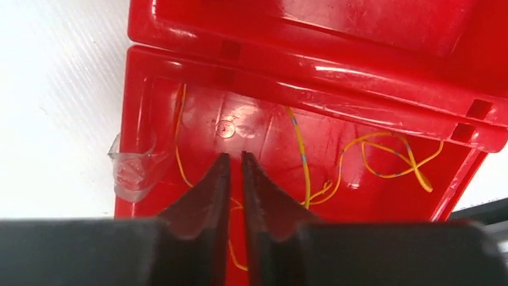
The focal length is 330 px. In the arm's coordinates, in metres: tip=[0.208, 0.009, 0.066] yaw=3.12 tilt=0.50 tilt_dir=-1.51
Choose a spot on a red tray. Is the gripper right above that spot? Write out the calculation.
Red tray: at (381, 5)
Where the gripper would land: (241, 115)
Offset right in the image: about 0.075 m
Offset up in the image: about 0.063 m
Image right, in the arm's axes = (cos(yaw), sin(yaw)) = (cos(3.12), sin(3.12)) = (-1.000, 0.022)
Image up, in the arm's axes = (-sin(yaw), cos(yaw)) = (-0.022, -1.000)
Move = offset right * image right + offset up * image up = 0.075 * (-1.000, 0.022) + 0.063 * (-0.022, -1.000) = (-0.076, -0.061) m
Target = tip + move = (0.208, 0.009) + (-0.076, -0.061) = (0.132, -0.052) m
Length of the move = sqrt((-0.076)^2 + (-0.061)^2) = 0.097 m
Lined up (within 0.02 m)? 0.097 >= 0.02, so no
